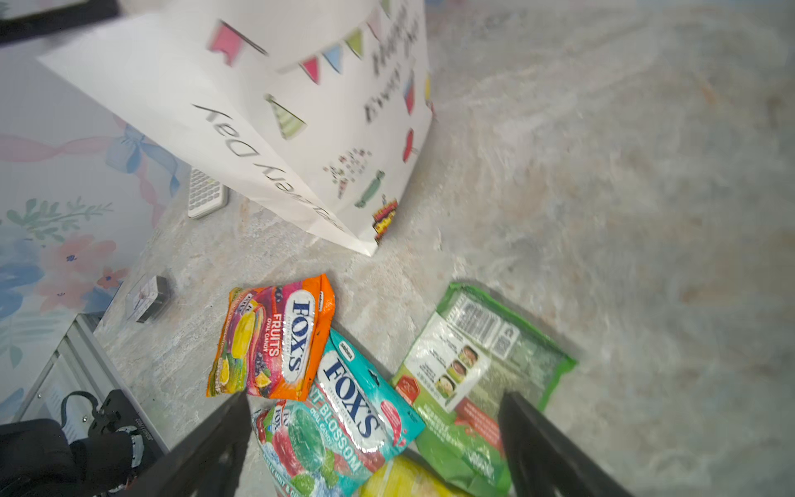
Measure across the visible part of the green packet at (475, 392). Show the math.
Physical size ≈ 14.7 cm
Edge pixels: (431, 466), (520, 317)
Size in the image = √((520 − 431)² + (466 − 317)²) = 174 px
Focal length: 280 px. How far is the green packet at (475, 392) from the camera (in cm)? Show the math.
Depth = focal length × physical size ÷ size in the image = 280 × 14.7 ÷ 174 = 23.7 cm
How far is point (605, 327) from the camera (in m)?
0.242
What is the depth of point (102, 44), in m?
0.136
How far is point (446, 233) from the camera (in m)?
0.319
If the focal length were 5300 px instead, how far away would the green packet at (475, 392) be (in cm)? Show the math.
Depth = focal length × physical size ÷ size in the image = 5300 × 14.7 ÷ 174 = 447.8 cm
